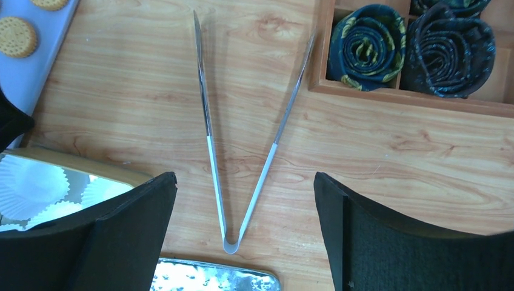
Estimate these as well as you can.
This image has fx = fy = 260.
> Measuring sideways from the cookie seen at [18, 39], which edge of the frame, right or left, could a ruler reach only in the longest distance?
right
> In the unaltered camera image, is the cookie to the left or right of the gripper?
left
